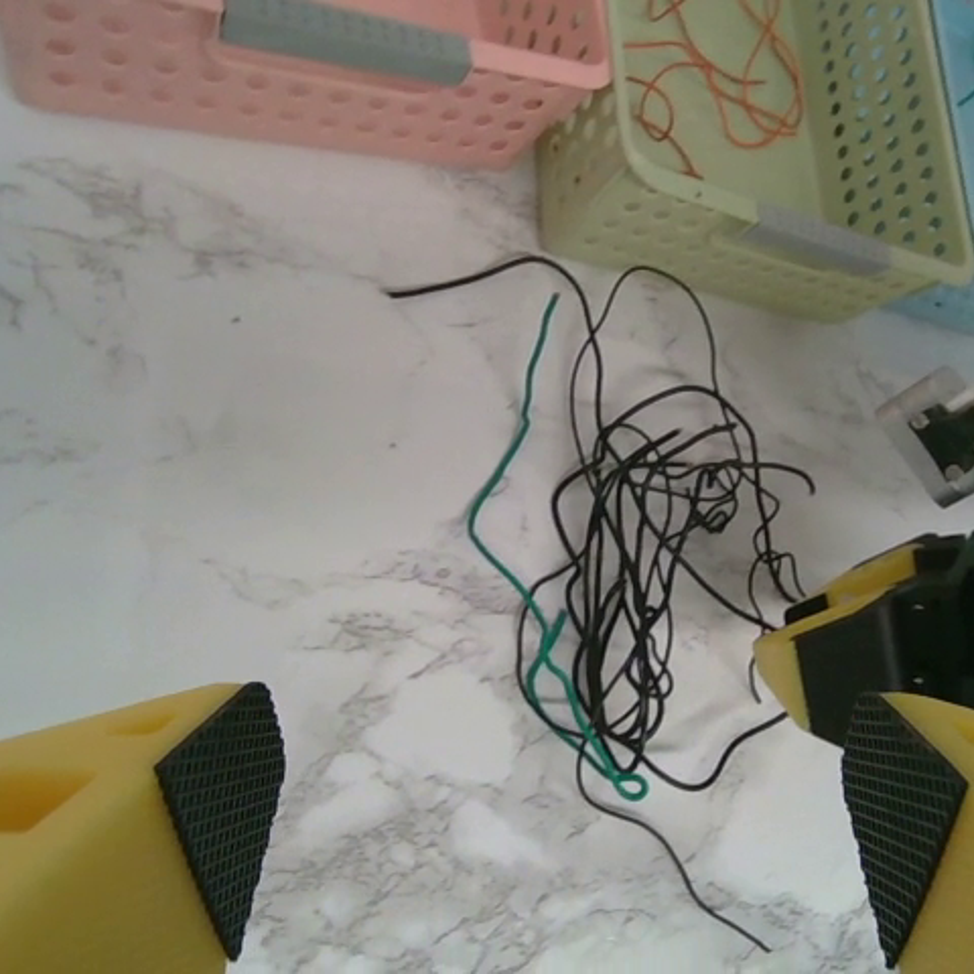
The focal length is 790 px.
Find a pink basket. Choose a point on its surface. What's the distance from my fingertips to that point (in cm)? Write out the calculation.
Where the fingertips would meet: at (565, 733), depth ≈ 9.5 cm
Pink basket: at (151, 61), depth ≈ 25.4 cm
Forward = object depth − fingertip depth = 25.4 − 9.5 = 15.9 cm
Right of the fingertips ≈ -13.2 cm
Down from the fingertips ≈ -16.7 cm
Straight-line distance = √(forward² + right² + down²) = √(15.9² + (-13.2)² + (-16.7)²) = 26.6 cm
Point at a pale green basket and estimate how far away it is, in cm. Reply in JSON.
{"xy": [778, 214], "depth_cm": 32.4}
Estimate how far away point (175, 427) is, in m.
0.274
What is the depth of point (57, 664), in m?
0.242
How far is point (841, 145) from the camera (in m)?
0.463
